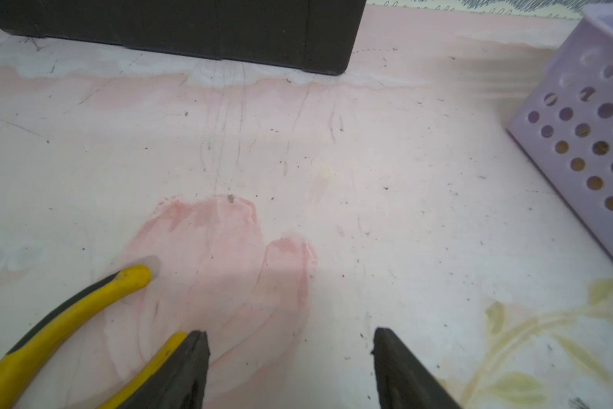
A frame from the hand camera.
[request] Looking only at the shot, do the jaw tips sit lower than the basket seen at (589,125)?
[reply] yes
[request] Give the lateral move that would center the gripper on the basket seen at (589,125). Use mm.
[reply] right by 191
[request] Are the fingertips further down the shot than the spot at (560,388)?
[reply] no
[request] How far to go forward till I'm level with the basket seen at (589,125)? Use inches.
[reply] 4
